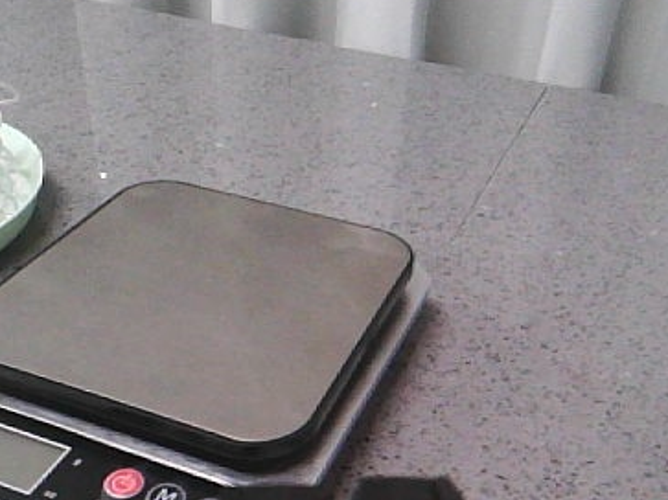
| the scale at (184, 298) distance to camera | 336 mm |
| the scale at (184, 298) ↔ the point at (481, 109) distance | 329 mm |
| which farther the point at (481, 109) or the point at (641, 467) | The point at (481, 109) |
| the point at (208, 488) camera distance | 275 mm |
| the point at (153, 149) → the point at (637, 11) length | 350 mm |
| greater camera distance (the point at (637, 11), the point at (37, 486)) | The point at (637, 11) |
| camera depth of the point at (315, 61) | 668 mm |
